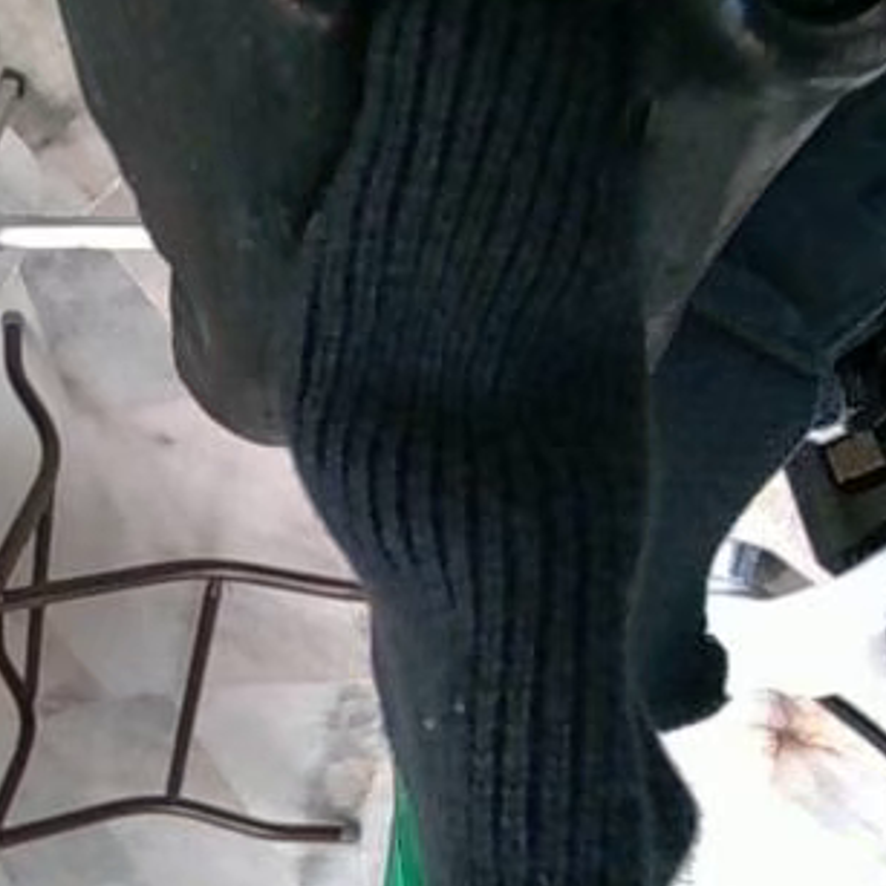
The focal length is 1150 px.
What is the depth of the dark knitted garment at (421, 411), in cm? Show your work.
Real size ≈ 1.9 cm
Edges: (292, 420), (644, 398)
Size in the image = √((644 - 292)² + (420 - 398)²) = 353 px
Depth = focal length · real size / size in the image = 1150 · 1.9 / 353 = 6.2 cm
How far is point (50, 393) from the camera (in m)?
1.33
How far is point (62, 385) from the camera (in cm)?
131.3
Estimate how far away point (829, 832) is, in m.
1.07
